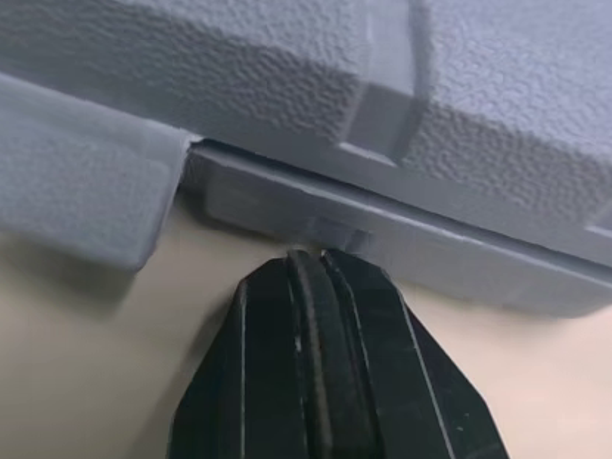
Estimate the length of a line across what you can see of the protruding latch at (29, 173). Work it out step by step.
Real size ≈ 1.8 cm
Endpoints: (11, 231), (55, 93)
Size in the image = sqrt((55 - 11)^2 + (231 - 93)^2) = 145 px
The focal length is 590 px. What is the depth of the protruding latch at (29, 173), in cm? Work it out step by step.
Depth = focal length * real size / size in the image = 590 * 1.8 / 145 = 7.3 cm
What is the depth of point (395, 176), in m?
0.08
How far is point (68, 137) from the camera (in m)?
0.07
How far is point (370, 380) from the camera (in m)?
0.06
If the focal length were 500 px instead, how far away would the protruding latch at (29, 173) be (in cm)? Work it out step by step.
Depth = focal length * real size / size in the image = 500 * 1.8 / 145 = 6.2 cm
